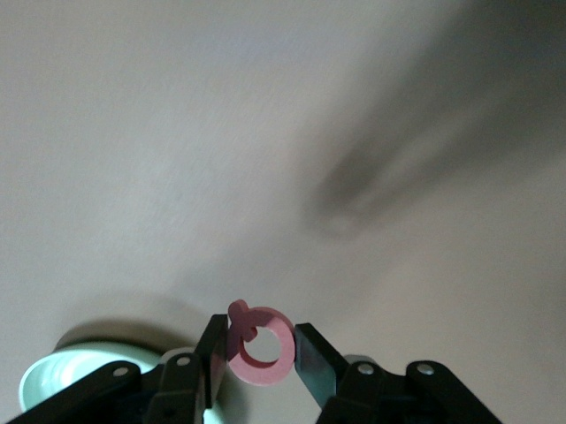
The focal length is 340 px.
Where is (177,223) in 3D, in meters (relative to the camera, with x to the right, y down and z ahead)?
(-0.076, 0.005, 0.238)

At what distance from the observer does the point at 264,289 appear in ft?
0.834

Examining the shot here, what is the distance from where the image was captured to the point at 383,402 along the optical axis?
101 mm

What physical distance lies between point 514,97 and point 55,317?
376 millimetres

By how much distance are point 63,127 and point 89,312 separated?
158 millimetres

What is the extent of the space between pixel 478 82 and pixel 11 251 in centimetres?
34.7

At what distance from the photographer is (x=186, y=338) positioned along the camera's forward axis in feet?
0.946

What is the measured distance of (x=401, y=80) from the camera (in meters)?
0.181

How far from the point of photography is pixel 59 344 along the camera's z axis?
0.314 meters

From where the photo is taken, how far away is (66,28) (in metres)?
0.190

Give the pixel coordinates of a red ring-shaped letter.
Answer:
(263, 373)

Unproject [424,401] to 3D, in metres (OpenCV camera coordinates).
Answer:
(0.039, 0.053, 0.096)

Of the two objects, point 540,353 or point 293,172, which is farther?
point 540,353

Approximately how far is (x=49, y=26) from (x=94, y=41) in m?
0.025

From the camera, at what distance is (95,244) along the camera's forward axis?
0.256m

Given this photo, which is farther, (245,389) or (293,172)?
(245,389)

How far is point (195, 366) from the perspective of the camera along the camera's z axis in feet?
0.369

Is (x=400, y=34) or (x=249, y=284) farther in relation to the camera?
(x=249, y=284)
